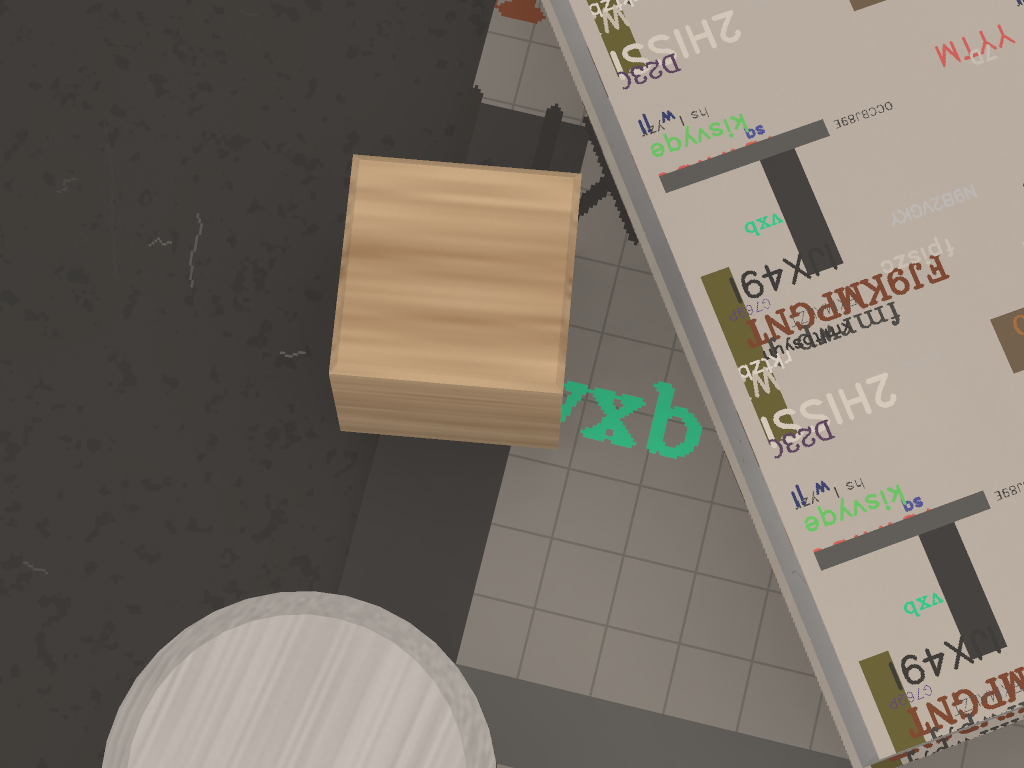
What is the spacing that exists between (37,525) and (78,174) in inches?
2.75

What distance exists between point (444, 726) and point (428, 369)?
4.76 inches

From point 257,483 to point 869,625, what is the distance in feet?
0.388

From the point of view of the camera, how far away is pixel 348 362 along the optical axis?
471 mm

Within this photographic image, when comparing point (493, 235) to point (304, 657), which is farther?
point (493, 235)

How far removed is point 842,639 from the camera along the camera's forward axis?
0.471 m

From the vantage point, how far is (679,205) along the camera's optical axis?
0.493 meters

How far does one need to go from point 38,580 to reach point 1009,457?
0.179 meters

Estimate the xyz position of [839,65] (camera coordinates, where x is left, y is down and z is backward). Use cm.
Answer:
(-6.0, -5.9, -50.0)

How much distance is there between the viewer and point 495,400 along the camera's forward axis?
479 millimetres

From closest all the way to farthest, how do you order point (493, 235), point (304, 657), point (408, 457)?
1. point (304, 657)
2. point (493, 235)
3. point (408, 457)

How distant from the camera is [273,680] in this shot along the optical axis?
36.2cm

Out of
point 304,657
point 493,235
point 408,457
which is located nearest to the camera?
point 304,657

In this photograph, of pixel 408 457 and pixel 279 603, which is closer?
pixel 279 603

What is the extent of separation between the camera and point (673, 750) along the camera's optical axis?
49.4cm

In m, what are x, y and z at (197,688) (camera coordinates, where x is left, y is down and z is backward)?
(0.042, 0.041, -0.361)

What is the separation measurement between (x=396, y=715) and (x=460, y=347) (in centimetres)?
12.3

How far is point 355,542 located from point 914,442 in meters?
0.105

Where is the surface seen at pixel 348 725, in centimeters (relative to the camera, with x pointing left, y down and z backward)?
(2.2, 4.5, -36.0)

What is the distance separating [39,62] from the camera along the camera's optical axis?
0.532 meters

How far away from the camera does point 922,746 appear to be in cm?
49.3

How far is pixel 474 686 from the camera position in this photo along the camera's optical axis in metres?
0.497
